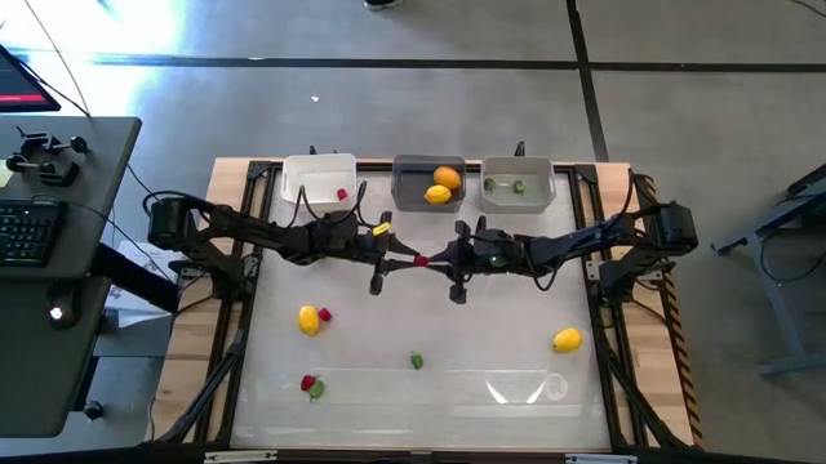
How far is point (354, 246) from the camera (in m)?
0.866
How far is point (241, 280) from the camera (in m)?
0.927
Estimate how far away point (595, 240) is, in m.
0.730
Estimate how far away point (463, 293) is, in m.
0.888
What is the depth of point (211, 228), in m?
0.695
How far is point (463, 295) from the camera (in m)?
0.887
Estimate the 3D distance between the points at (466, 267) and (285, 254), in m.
0.368
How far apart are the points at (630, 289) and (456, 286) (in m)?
0.382
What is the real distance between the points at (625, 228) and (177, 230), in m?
0.749
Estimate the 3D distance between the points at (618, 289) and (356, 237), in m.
0.581
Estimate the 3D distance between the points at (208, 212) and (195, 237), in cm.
6.6
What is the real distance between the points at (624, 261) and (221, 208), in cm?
79.3
